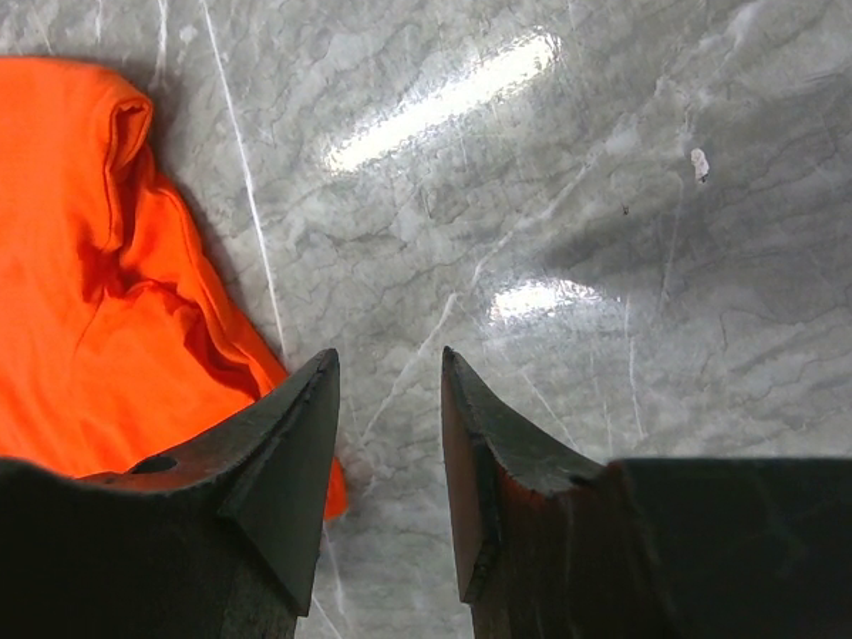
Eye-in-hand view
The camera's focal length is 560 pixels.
<question>What's the distance from the claw tips to the orange fabric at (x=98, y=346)? Answer in cm. Digits only.</question>
<answer>21.0</answer>
